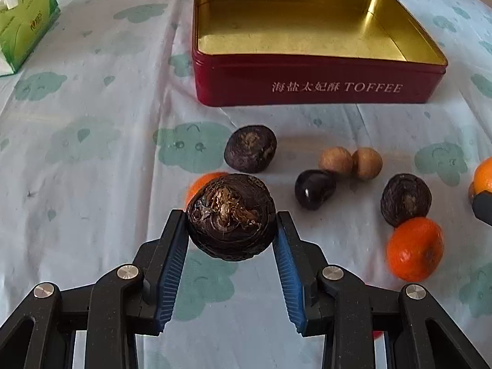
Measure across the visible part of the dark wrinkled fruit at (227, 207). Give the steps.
Real size ≈ 3.5 cm
Endpoints: (218, 177), (245, 259)
Size in the image = √((245 - 218)² + (259 - 177)²) = 86 px
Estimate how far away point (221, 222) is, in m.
0.104
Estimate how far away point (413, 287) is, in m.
0.061
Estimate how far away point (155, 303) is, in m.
0.066
